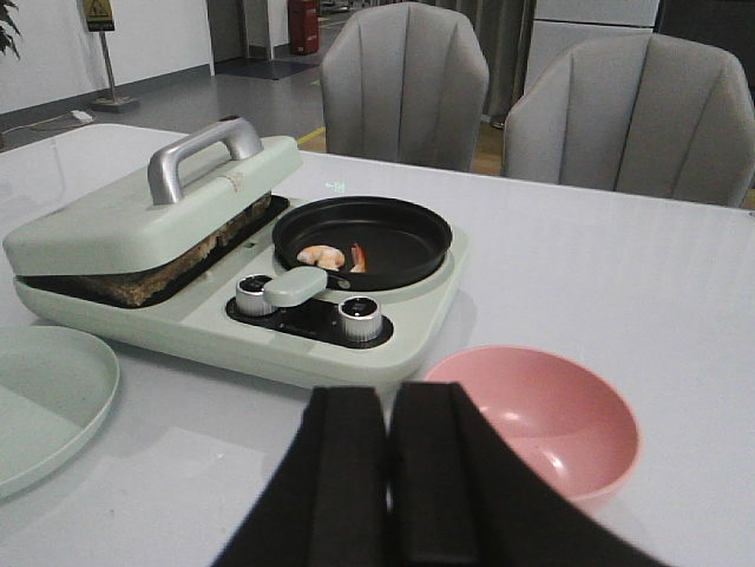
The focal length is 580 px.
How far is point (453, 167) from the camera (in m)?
1.76
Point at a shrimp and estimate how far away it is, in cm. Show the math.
Pixel: (323, 256)
Endpoints: (302, 250), (345, 262)
Span in pixels = sqrt((345 - 302)^2 + (262 - 250)^2) = 45 px
True span: about 4.1 cm
Distance = focal length * true span / span in pixels = 580 * 4.1 / 45 = 52.8 cm
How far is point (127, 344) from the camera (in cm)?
46.1
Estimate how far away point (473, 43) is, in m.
1.65
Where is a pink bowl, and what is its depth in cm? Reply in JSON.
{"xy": [570, 425], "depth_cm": 39.5}
